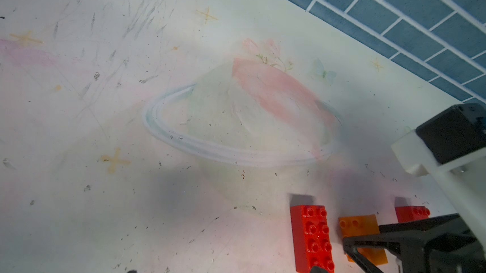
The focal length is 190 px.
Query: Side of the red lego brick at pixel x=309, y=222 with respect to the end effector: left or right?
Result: right
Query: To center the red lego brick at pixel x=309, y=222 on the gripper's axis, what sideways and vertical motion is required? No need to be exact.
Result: 9 cm to the right, 5 cm down
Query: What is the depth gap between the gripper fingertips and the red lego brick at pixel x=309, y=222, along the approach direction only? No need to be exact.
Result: 9 cm
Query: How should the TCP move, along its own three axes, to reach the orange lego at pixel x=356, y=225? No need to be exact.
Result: 15 cm to the right, 7 cm down, 10 cm forward
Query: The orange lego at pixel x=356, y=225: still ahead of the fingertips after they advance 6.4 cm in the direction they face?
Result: yes
